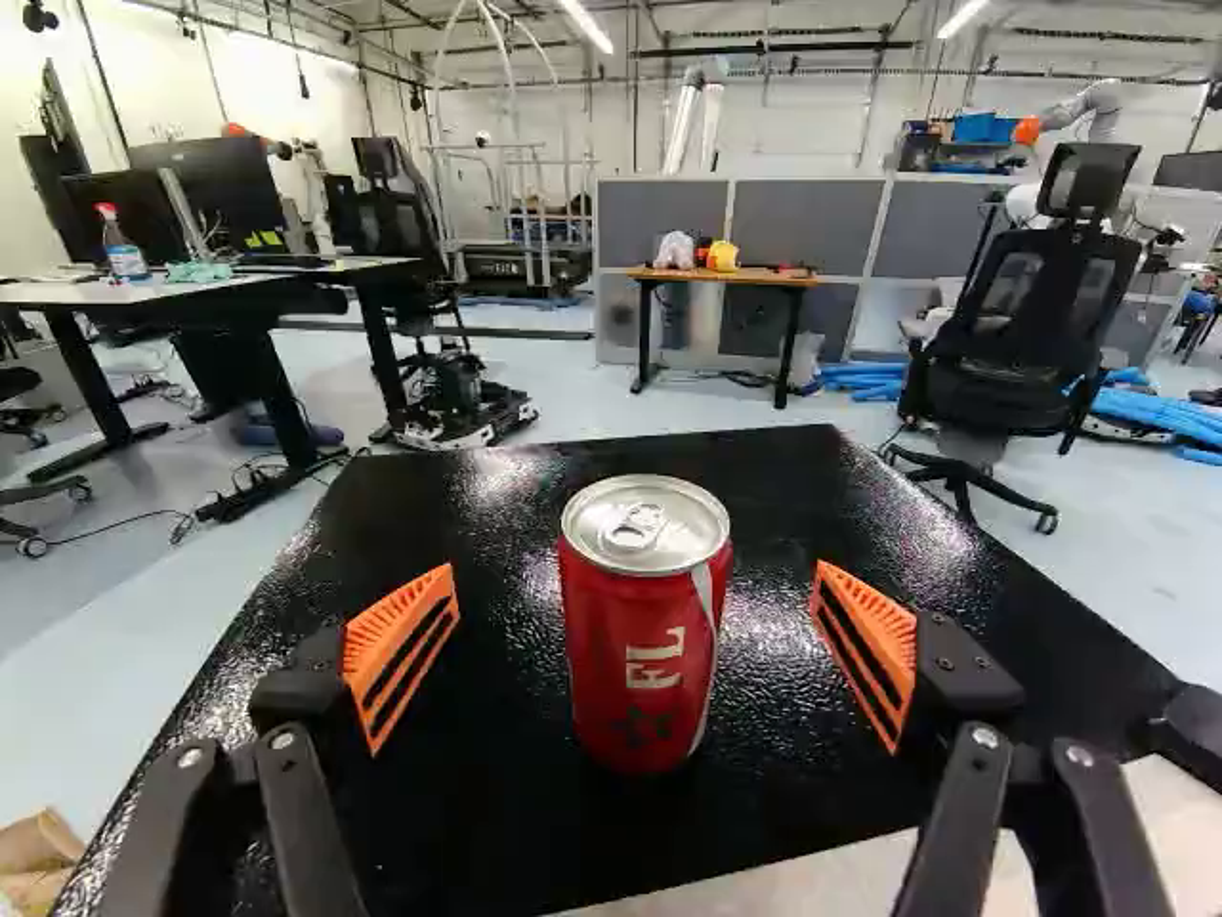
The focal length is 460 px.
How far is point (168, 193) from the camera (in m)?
1.45
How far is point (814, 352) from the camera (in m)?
2.85
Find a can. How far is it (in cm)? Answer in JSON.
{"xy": [648, 661], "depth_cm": 14.7}
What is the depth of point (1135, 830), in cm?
8.3
